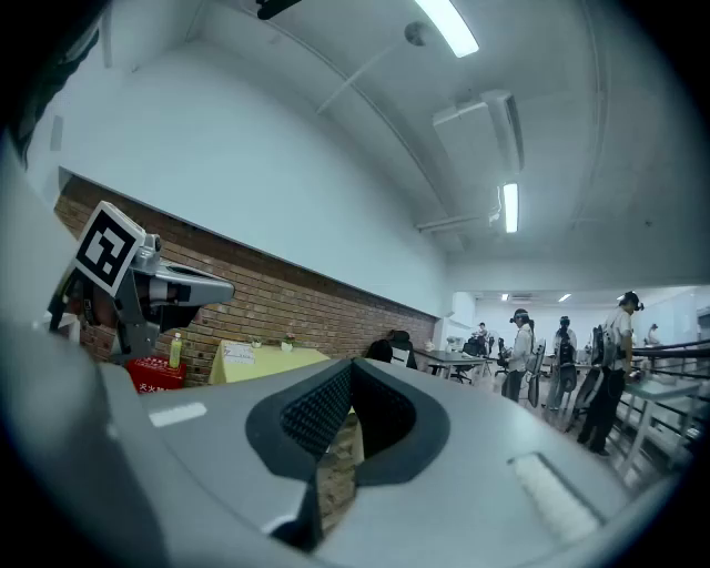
Question: Depth reading at the spot at (330,188)?
Answer: 4.8 feet

Question: farther from camera: the spot at (409,253) or the spot at (301,211)?
Answer: The spot at (409,253)

Question: What's the z-distance of the spot at (245,322) from the camera?
Answer: 3.5 feet

Question: Okay, the spot at (367,196) versus the spot at (456,168): which one's closer to the camera?
Answer: The spot at (456,168)

Question: depth from camera for the spot at (413,217)
Answer: 8.6 feet

